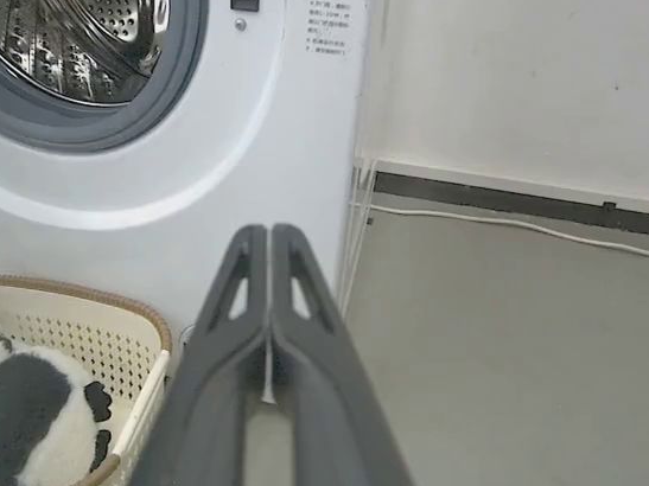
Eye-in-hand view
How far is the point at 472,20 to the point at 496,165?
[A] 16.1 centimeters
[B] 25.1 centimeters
[B]
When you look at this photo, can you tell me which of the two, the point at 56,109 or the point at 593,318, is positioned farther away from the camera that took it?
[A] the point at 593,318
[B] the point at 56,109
[A]
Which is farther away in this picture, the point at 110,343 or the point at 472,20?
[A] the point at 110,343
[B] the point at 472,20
[B]
